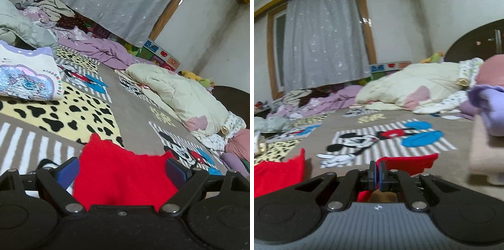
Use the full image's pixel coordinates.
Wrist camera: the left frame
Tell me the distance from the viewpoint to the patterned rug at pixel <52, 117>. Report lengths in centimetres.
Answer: Maybe 30.7 centimetres.
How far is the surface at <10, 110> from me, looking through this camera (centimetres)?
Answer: The camera is 24.5 centimetres from the surface at <10, 110>.
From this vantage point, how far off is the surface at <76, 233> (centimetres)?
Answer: About 4.6 centimetres.
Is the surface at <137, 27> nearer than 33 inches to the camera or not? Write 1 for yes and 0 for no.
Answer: 0
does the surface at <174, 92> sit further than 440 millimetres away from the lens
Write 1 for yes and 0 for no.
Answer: 1
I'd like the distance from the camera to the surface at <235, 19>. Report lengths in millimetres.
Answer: Depth: 1481 millimetres.
